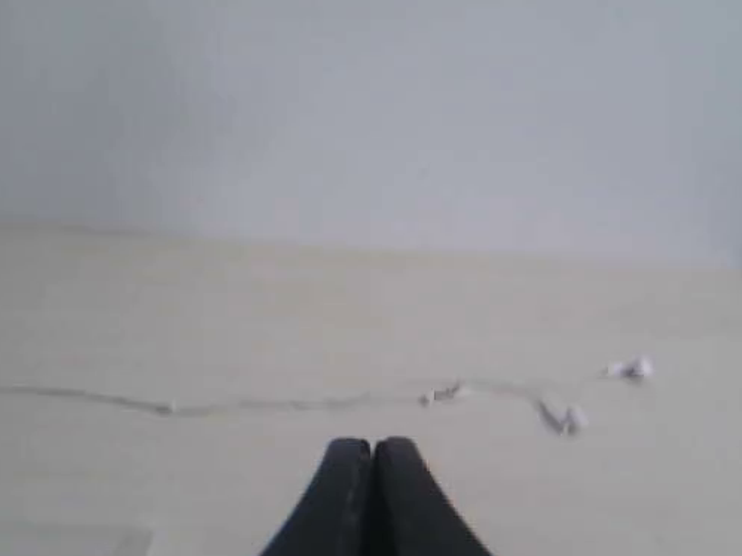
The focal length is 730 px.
L/R of the earbuds at (567,419) w.r.t. gripper = right
the earbuds at (567,419) distance from viewpoint = 493 millimetres
